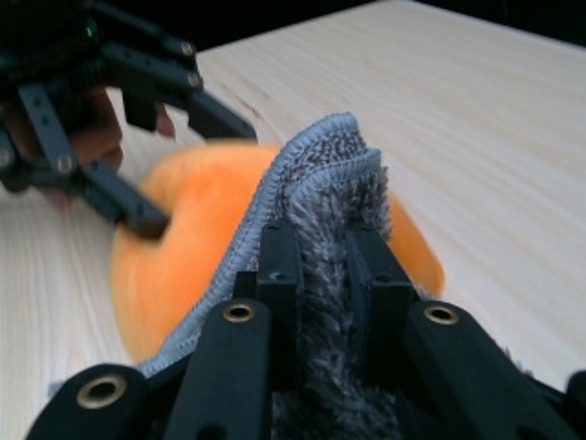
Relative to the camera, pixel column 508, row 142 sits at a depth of 314 mm.
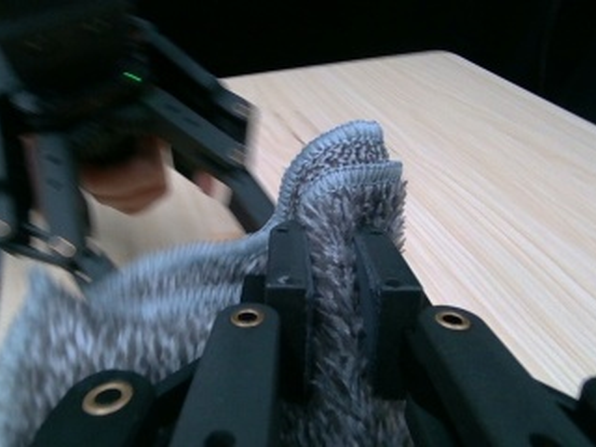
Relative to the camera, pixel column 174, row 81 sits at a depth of 173 mm.
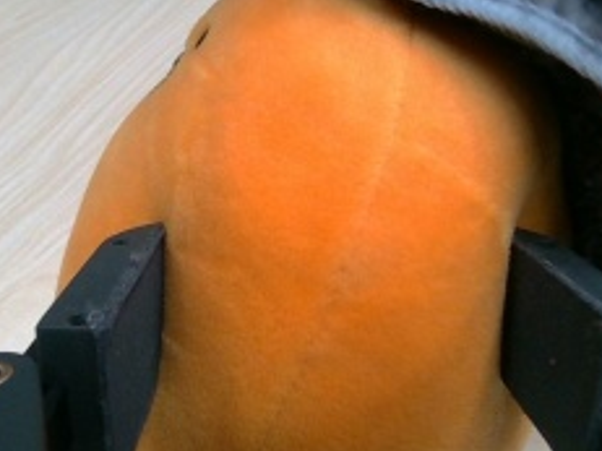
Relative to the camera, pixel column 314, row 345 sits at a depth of 79 mm.
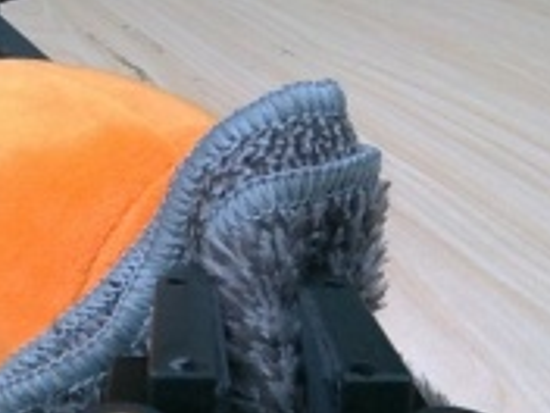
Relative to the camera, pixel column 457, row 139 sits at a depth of 331 mm.
